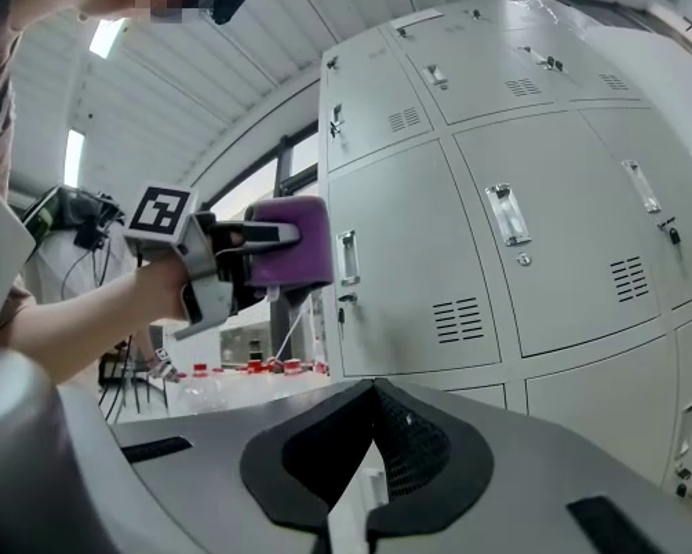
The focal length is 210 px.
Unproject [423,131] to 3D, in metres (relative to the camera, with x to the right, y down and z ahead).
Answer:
(0.157, -0.310, 0.370)

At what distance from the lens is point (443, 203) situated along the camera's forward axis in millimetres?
322

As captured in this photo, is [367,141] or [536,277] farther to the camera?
[367,141]

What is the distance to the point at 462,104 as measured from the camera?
0.334m

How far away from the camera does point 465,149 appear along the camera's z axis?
0.317m

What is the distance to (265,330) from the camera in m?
1.588

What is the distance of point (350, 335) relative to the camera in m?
0.363

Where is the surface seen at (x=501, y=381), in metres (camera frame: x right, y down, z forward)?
(0.214, 0.148, 0.226)

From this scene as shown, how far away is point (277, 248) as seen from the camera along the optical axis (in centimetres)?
25.2

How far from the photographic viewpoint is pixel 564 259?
20.7 cm

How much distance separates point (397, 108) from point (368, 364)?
57.5 centimetres

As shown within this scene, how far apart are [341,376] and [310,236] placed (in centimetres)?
25.0

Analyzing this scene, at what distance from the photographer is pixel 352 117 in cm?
49.0

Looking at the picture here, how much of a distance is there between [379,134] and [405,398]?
521mm

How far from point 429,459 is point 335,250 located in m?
0.384

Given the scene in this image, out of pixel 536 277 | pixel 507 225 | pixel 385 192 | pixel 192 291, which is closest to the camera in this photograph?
pixel 192 291

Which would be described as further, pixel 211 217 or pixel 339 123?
pixel 339 123

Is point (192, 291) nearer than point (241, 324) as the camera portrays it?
Yes

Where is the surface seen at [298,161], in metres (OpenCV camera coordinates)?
(-0.482, -1.122, 1.895)

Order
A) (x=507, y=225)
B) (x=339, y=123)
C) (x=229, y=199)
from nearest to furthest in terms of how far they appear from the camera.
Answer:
(x=507, y=225) < (x=339, y=123) < (x=229, y=199)

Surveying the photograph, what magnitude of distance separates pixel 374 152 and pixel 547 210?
1.187 ft

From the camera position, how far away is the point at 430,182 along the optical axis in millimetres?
341

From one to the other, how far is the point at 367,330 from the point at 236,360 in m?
1.848
